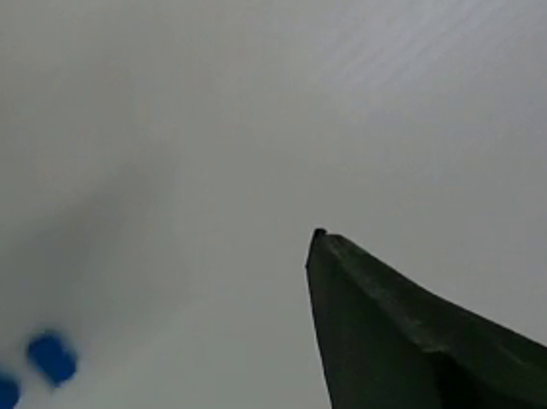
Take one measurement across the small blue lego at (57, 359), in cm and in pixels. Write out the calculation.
Physical size ≈ 1.9 cm
Endpoints: (35, 336), (72, 376)
Apparent size = √((72 - 35)² + (376 - 336)²) = 54 px
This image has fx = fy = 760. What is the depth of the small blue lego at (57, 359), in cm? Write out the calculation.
Distance from the camera = focal length · physical size / apparent size = 760 · 1.9 / 54 = 26.7 cm
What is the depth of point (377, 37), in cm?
23.2
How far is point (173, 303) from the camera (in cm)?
25.2
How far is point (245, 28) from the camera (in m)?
0.22
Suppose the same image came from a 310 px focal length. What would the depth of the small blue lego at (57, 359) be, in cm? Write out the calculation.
Distance from the camera = focal length · physical size / apparent size = 310 · 1.9 / 54 = 10.9 cm
